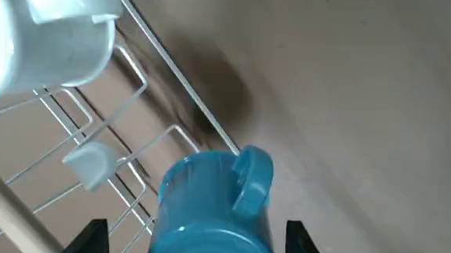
Input: Where does the white cup at (34, 22) lie vertically with respect to the gripper's line of approach, according to the wrist camera in millimeters? Leave out the unit. Use signs: + is down.
Output: -98
Input: how much left or right till im lined up with the white cup at (34, 22)
[millimeters] Leave out the unit. Count right as positive.
Output: -68
Input: Give me the side offset to the light blue cup at (213, 240), measured from the fingertips. [millimeters] Leave out the unit. Count right as positive.
Output: 8
